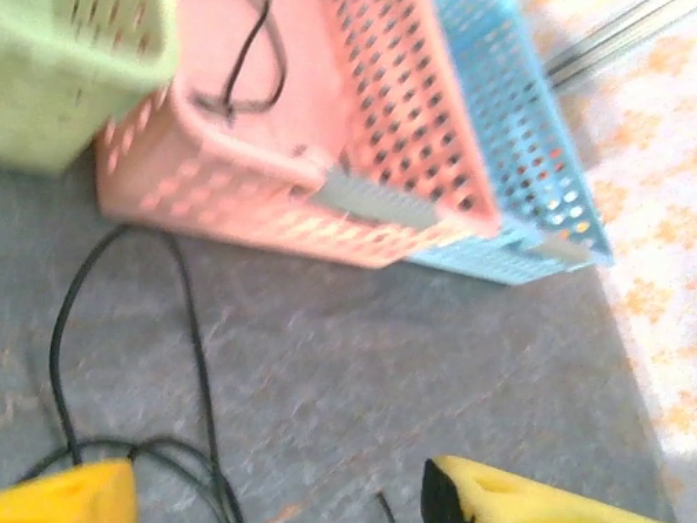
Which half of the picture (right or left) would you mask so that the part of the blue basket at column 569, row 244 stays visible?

Left

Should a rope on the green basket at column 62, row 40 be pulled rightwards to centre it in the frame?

Yes

